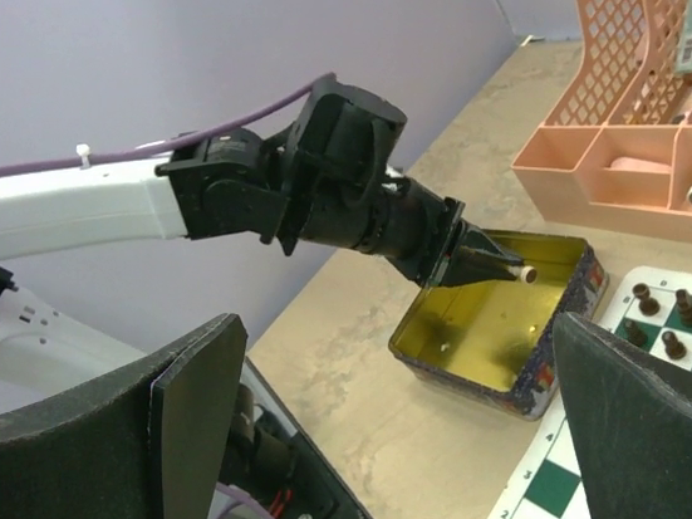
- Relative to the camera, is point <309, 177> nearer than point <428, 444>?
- Yes.
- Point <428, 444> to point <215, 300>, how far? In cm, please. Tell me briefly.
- distance from point <428, 444> to point <215, 300> is roughly 43.5 centimetres
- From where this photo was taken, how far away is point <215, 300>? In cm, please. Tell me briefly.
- The z-distance from the camera to point <215, 300> is 84.3 centimetres.
